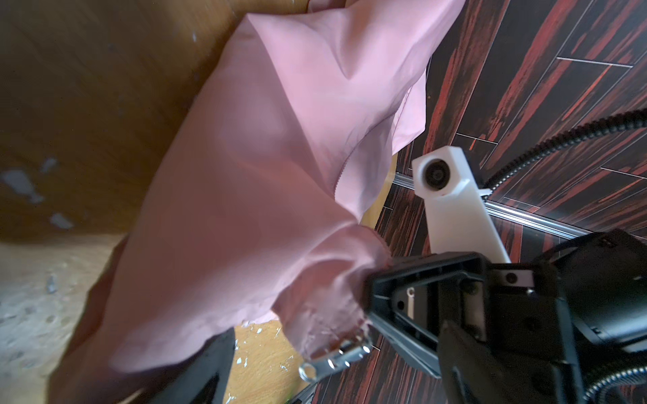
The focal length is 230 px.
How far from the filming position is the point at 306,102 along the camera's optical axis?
0.14m

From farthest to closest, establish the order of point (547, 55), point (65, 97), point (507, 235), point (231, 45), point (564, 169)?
point (507, 235) > point (564, 169) > point (547, 55) > point (231, 45) > point (65, 97)

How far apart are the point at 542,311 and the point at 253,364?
0.27 meters

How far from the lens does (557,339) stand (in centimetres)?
11.0

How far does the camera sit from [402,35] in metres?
0.14

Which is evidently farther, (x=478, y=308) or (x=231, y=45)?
(x=478, y=308)

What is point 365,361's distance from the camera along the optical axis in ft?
2.31

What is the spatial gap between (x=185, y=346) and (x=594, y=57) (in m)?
0.68

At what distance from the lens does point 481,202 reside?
0.16 meters

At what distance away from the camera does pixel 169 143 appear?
102mm

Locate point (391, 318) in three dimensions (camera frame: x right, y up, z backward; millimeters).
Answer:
(26, -49, -105)

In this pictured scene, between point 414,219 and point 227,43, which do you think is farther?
point 414,219

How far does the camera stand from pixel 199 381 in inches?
2.85

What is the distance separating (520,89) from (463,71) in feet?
0.41

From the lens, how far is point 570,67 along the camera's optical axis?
1.413ft

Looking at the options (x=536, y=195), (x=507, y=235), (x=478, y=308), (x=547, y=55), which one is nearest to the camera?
(x=478, y=308)

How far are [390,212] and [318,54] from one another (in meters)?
0.82

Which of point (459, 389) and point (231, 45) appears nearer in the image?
point (459, 389)

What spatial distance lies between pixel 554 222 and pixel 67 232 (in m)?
1.10

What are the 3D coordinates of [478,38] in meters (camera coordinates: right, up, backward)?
(0.292, 0.321, -0.462)

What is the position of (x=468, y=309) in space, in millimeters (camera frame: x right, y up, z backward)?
(77, -55, -130)

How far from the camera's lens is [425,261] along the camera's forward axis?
0.415 ft

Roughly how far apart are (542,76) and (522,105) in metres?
0.07
